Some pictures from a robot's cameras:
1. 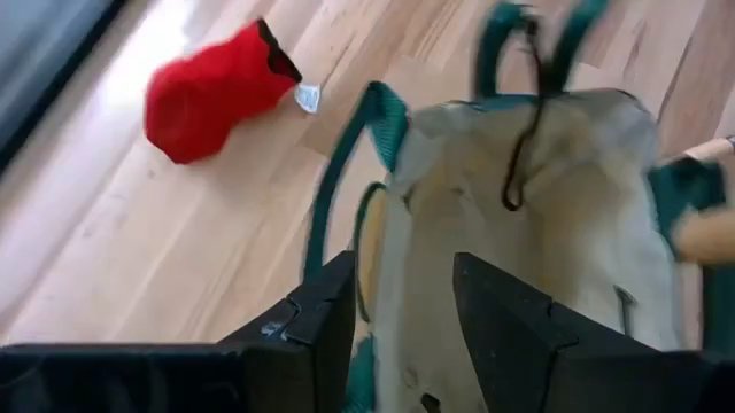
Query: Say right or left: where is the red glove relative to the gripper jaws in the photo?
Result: left
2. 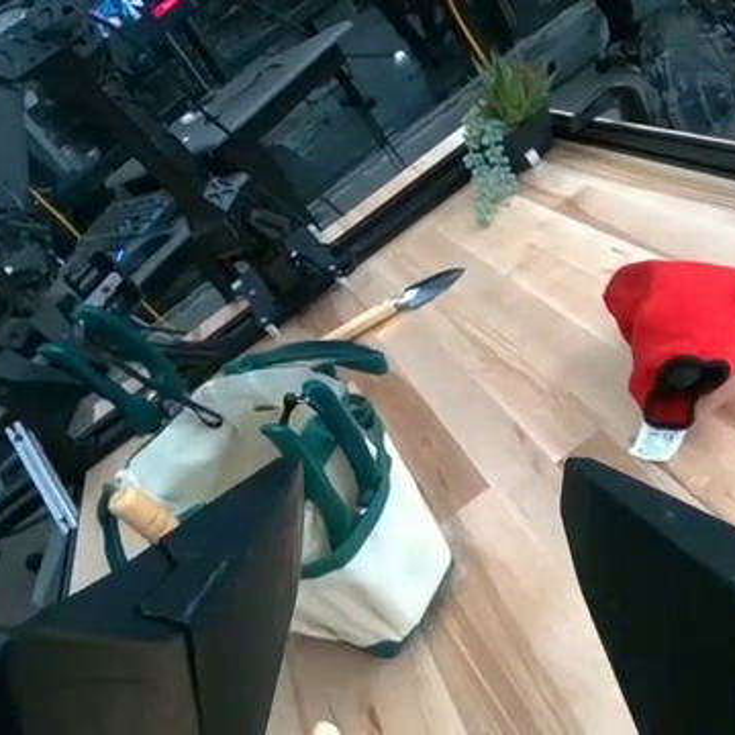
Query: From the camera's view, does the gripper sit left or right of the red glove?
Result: left
